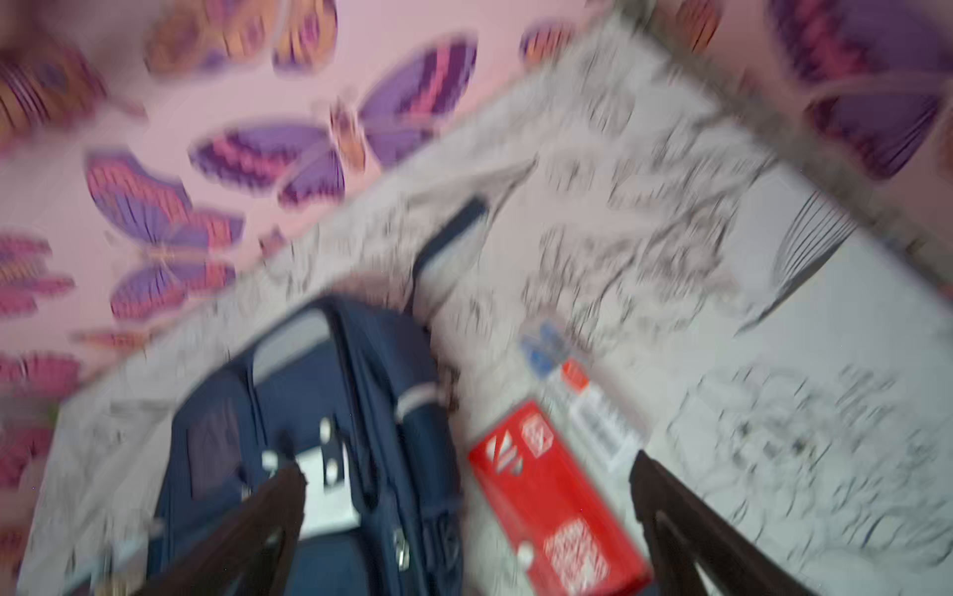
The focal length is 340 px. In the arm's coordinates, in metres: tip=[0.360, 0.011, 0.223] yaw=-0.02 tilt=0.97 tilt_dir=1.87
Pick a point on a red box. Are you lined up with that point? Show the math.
Red box: pixel (577, 555)
Going straight down, the gripper lands at: (577, 470)
Gap right in the picture ~ -0.007 m
Gap up in the picture ~ -0.052 m
Picture right, in the arm's axes = (cos(yaw), sin(yaw)) = (cos(-0.02), sin(-0.02)) = (1.000, -0.020)
Picture up, in the arm's axes = (-sin(yaw), cos(yaw)) = (0.020, 1.000)
Move = gap right * picture right + gap up * picture up = -0.007 * (1.000, -0.020) + (-0.052) * (0.020, 1.000) = (-0.008, -0.052) m
New position = tip + move = (0.360, 0.011) + (-0.008, -0.052) = (0.352, -0.041) m
Length of the move = sqrt((-0.008)**2 + (-0.052)**2) = 0.053 m
Lined up (within 0.02 m)? 0.053 >= 0.02, so no
